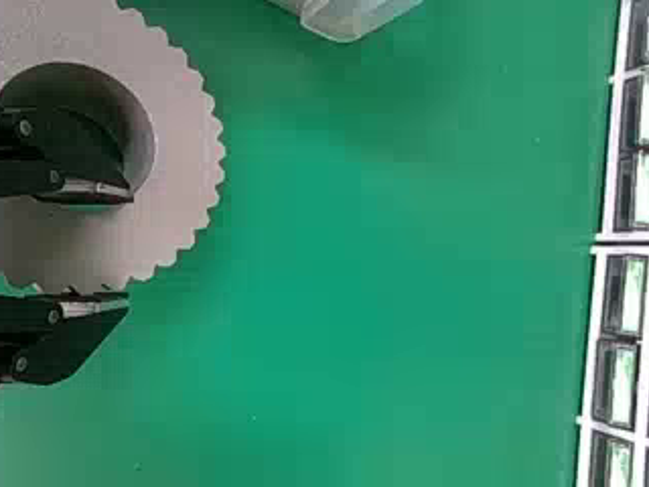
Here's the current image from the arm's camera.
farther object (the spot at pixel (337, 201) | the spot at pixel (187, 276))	the spot at pixel (337, 201)
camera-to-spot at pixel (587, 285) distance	42.6cm
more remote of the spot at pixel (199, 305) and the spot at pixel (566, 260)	the spot at pixel (566, 260)
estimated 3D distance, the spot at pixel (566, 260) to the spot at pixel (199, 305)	34.0cm
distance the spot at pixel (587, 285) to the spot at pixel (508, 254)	12.6cm
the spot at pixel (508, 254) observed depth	35.9cm
